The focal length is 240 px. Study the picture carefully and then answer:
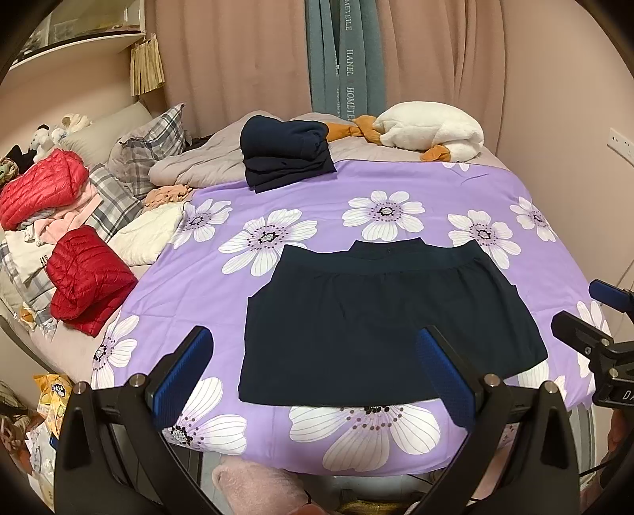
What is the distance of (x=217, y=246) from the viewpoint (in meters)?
0.586

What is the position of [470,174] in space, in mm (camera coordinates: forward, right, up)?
(738, 569, 321)

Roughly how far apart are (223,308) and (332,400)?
0.271 meters

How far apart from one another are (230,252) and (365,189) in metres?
0.455

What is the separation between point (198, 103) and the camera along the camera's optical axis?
1.196 m

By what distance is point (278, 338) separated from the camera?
1.191ft

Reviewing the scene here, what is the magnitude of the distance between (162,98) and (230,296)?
5.232 ft

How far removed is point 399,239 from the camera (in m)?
0.564

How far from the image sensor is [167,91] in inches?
42.85

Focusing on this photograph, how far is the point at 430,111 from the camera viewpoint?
0.749 meters

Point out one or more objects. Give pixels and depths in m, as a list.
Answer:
- dark navy garment (380, 317): 0.381 m
- curtains (237, 60): 1.012 m
- bed (515, 206): 0.637 m
- white plush goose (432, 129): 0.752 m

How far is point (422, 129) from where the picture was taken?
0.772 m

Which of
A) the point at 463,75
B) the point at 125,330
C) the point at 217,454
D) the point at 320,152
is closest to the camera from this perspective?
the point at 217,454

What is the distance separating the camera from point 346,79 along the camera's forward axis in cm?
112.9

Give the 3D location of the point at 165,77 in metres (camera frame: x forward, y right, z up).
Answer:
(0.999, -0.987, 1.186)

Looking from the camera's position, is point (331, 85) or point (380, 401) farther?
point (331, 85)

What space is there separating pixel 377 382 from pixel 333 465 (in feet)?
0.459

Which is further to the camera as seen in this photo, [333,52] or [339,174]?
[333,52]
